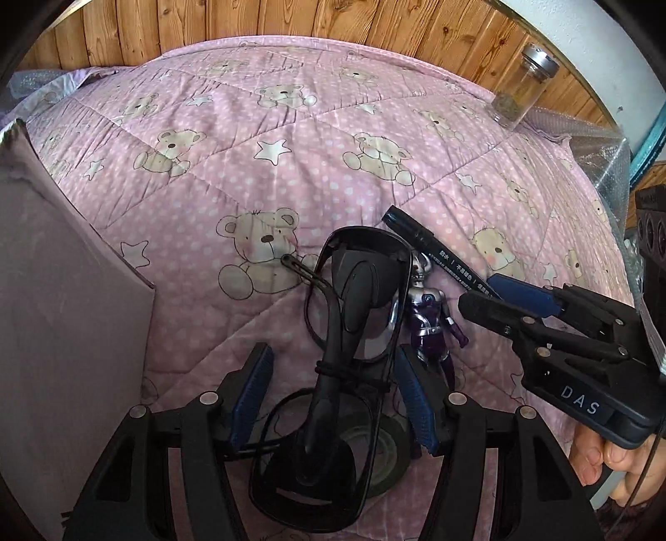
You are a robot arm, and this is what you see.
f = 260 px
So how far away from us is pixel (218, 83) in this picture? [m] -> 0.206 metres
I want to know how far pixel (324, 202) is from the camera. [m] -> 0.161 metres
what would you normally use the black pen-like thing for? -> it looks like a marker, so it's for writing or drawing.
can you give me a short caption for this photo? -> two grippers over a cluttered, bear-patterned quilt.
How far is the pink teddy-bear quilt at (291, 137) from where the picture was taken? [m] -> 0.181 metres
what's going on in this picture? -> a black gripper with blue pads is reaching over a pink teddy bear quilt with black-framed glasses, a black marker, a small purple and silver figure and other items on it, while a hand holds a second similar gripper on the right.
